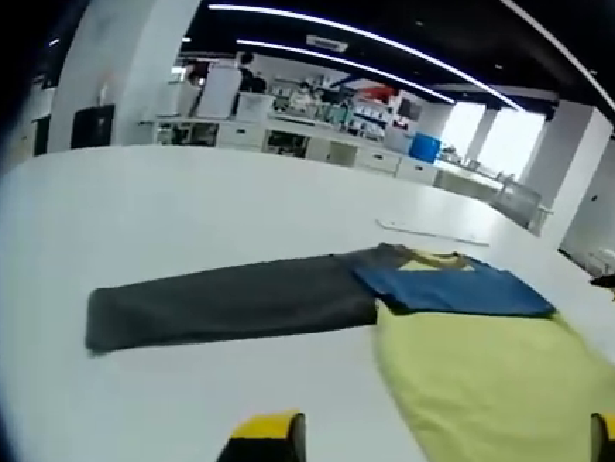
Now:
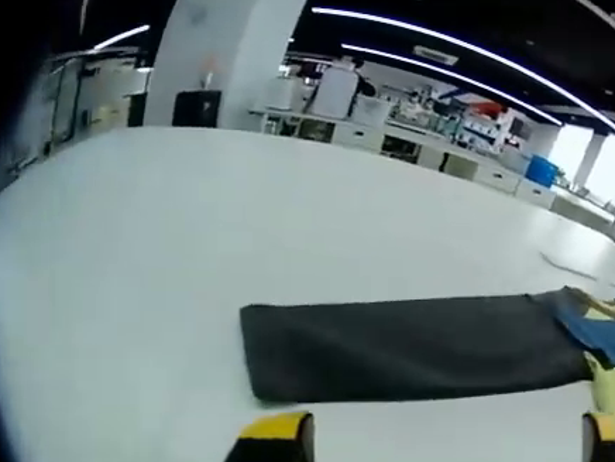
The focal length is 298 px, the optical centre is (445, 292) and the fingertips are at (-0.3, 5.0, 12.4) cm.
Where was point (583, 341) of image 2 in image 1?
[377, 288]
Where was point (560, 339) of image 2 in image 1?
[355, 289]
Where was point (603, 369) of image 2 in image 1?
[392, 313]
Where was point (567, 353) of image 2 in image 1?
[353, 300]
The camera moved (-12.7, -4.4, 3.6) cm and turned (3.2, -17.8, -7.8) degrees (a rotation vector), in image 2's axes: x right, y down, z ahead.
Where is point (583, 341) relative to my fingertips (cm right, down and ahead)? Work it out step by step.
In image 1: (377, 288)
Lens distortion: too large to triangulate
Estimated depth ≈ 31.4 cm
Right of the camera ≈ 15.8 cm
Down from the camera ≈ 5.6 cm
From the fingertips = (right, down, depth) - fingertips = (15.8, 5.6, 31.4) - (-0.3, 5.0, 12.4) = (16.1, 0.6, 19.0) cm
Is that point where the fingertips would close? no
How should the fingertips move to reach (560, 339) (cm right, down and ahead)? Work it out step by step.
In image 1: (355, 289)
Lens distortion: too large to triangulate
Estimated depth ≈ 31.3 cm
Right of the camera ≈ 12.9 cm
Down from the camera ≈ 5.3 cm
From the fingertips = (right, down, depth) - fingertips = (12.9, 5.3, 31.3) - (-0.3, 5.0, 12.4) = (13.2, 0.3, 18.9) cm
Is that point where the fingertips would close? no
